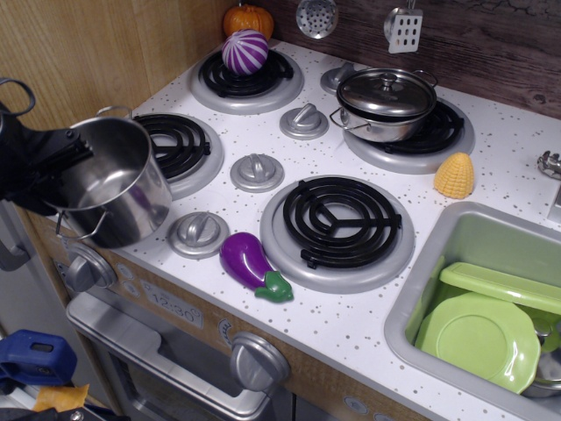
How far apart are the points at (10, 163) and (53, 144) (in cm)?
3.3
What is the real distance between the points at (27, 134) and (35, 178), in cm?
3.4
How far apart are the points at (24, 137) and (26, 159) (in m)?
0.026
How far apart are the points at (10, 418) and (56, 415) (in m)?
0.062
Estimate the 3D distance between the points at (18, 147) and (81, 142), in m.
0.045
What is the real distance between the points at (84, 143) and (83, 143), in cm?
0.1
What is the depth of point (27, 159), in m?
0.377
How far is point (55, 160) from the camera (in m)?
0.403
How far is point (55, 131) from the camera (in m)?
0.392
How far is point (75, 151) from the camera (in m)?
0.404
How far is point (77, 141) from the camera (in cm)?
39.5
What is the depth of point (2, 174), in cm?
37.6
